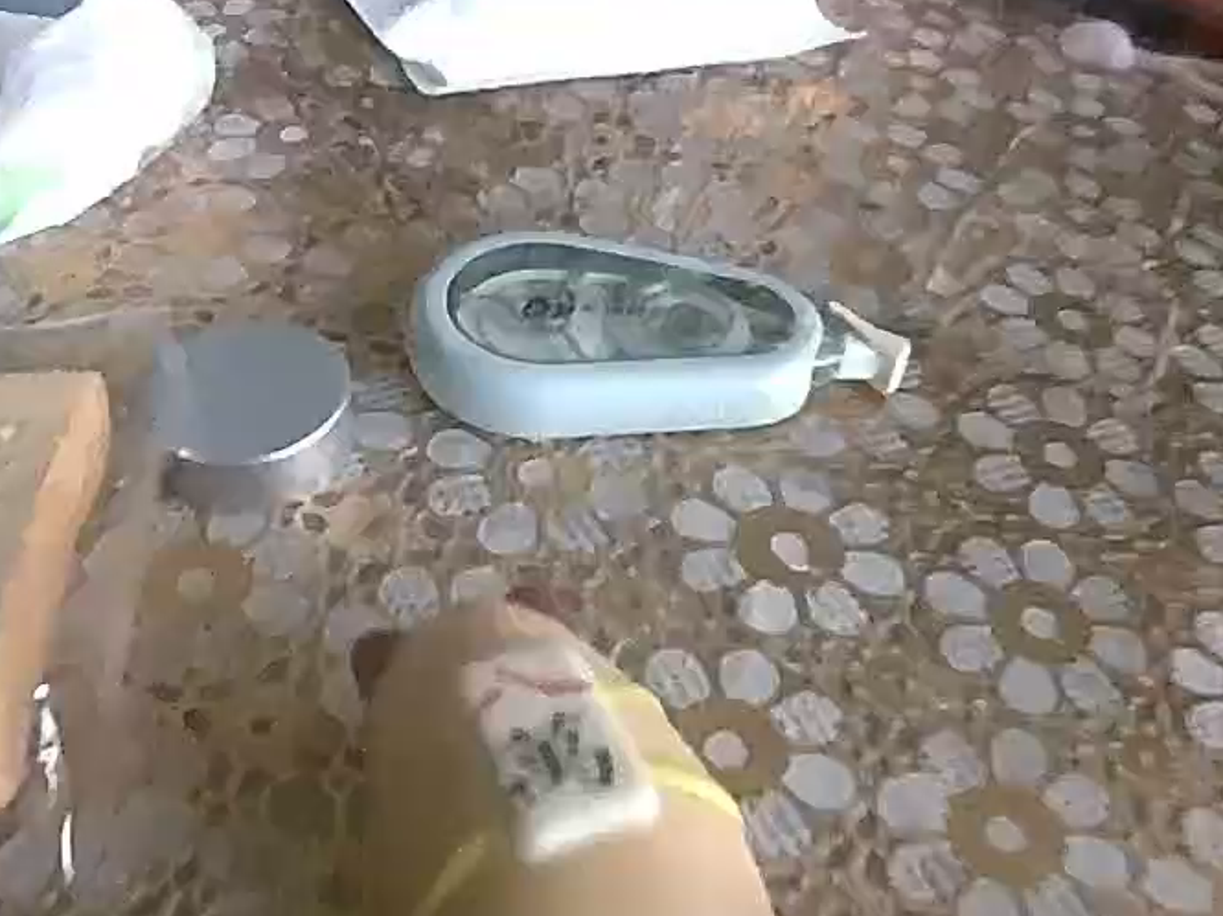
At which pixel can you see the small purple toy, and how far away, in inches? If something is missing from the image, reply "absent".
absent
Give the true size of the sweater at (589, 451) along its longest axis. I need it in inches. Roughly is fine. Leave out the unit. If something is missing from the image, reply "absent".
absent
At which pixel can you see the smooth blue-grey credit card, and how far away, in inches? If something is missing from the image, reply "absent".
absent
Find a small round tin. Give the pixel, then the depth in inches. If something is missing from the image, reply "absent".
(251, 422), 10 inches
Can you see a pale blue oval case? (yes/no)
yes
